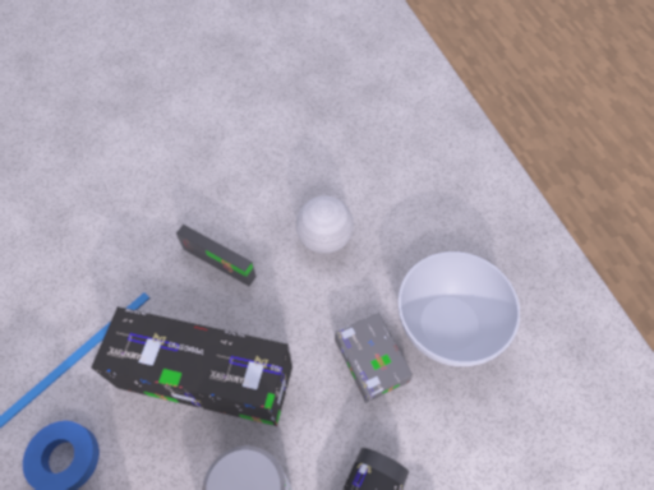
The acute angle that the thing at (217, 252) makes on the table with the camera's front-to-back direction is 59°.
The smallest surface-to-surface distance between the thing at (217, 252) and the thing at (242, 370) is 8.0 cm.
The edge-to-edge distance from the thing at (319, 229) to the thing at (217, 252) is 6.2 cm.
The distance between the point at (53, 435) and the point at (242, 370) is 20.6 cm.
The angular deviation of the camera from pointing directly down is 28°.
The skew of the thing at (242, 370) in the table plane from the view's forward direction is 77°.
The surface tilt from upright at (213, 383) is 90°.
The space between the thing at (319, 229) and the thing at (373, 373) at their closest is 8.8 cm.
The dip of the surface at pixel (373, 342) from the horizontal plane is 0°.
